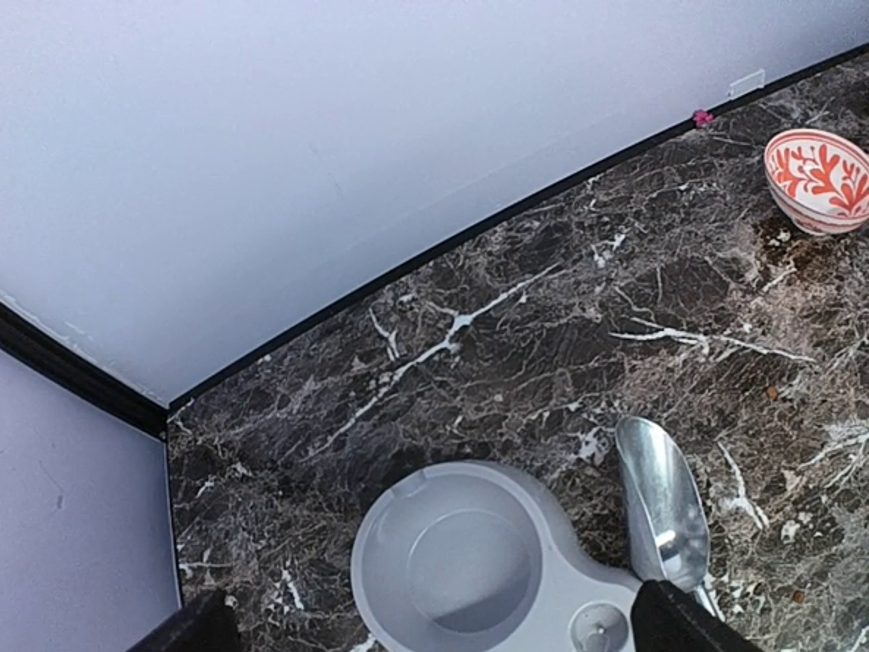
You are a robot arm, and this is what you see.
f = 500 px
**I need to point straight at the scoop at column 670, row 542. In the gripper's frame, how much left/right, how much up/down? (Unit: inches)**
right 5.6 inches; down 4.8 inches

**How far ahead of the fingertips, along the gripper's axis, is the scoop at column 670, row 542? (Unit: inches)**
5.2 inches

